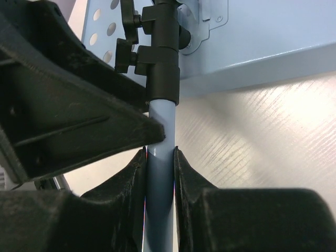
distance the black clamp collar at (160, 58) and point (279, 140)
(1) 13.1 centimeters
(2) 9.2 centimeters
(1)
Which of point (54, 62) and point (82, 10) is at the front, depth-wise?
(1) point (82, 10)
(2) point (54, 62)
(2)
Let me know the depth of point (187, 150).
(1) 8.2 centimeters
(2) 4.7 centimeters
(3) 14.3 centimeters
(4) 25.0 centimeters
(4)
How far is the black clamp collar at (160, 58) from me, looking through this camera?
(1) 7.6 centimeters
(2) 14.7 centimeters
(2)
Give the 3D distance separating point (21, 99) and point (187, 150).
(1) 8.0 centimeters
(2) 26.7 centimeters
(3) 11.9 centimeters
(4) 17.8 centimeters
(4)
Estimate the camera's range to point (279, 140).
(1) 18.9 centimeters
(2) 30.0 centimeters
(1)
Tell me the distance from the camera to point (128, 171).
(1) 10.2 centimeters
(2) 16.4 centimeters
(1)
What is the true 3D distance from point (128, 171) to point (54, 62)?
(1) 5.8 centimeters
(2) 11.7 centimeters
(2)
